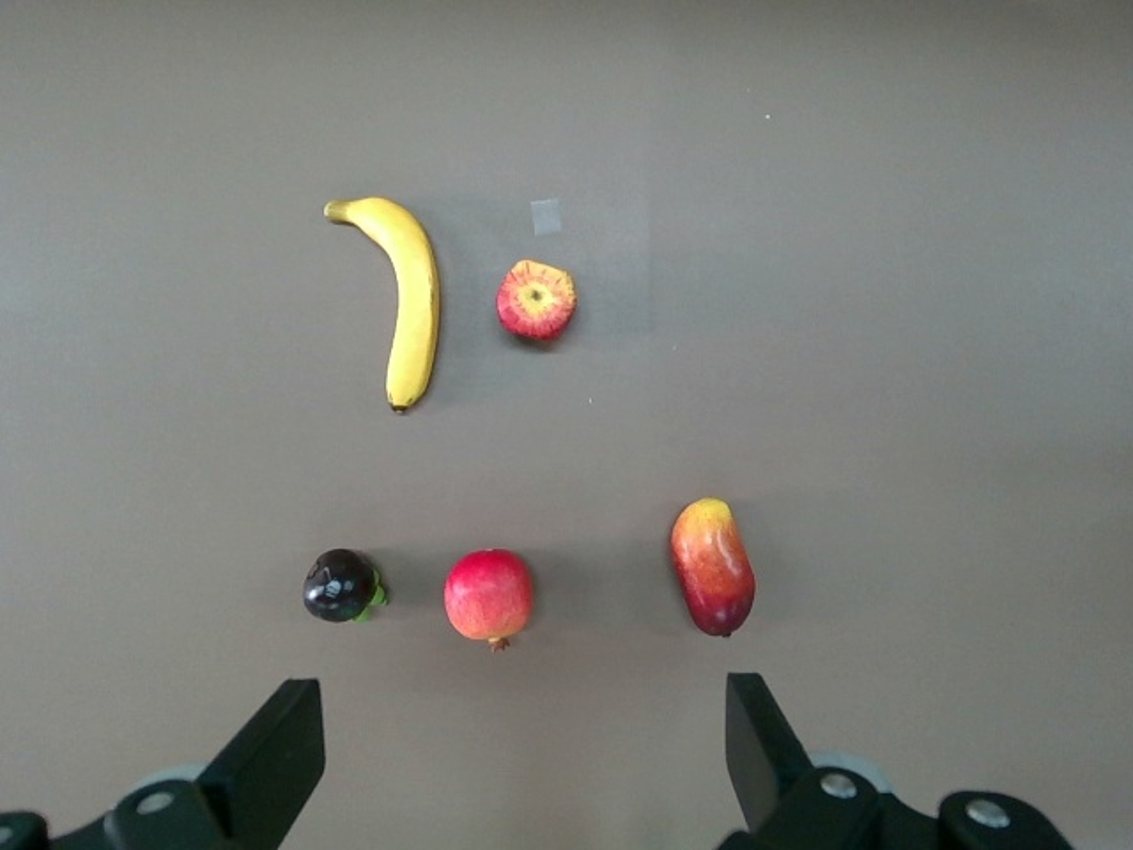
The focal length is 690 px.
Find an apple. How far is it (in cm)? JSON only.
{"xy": [537, 300], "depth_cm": 55.4}
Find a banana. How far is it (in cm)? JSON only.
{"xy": [383, 220], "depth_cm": 57.9}
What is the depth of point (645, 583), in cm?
63.4
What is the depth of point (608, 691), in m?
0.642
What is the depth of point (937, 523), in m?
0.632
